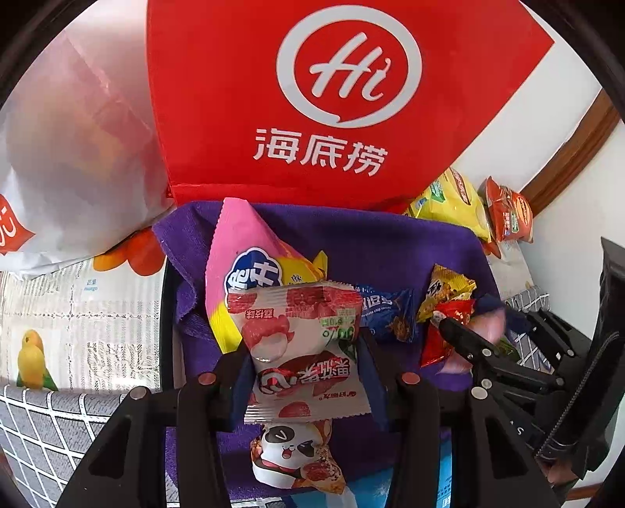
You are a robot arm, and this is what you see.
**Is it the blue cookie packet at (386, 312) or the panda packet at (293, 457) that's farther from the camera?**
The blue cookie packet

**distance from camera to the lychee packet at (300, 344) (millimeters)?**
Approximately 93 millimeters

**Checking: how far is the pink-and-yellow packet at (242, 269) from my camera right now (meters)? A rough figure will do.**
Approximately 0.12 meters

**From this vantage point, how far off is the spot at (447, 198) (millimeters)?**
Approximately 250 millimeters

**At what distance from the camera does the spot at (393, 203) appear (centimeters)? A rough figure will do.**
Approximately 21 centimeters

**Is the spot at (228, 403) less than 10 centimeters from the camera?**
Yep

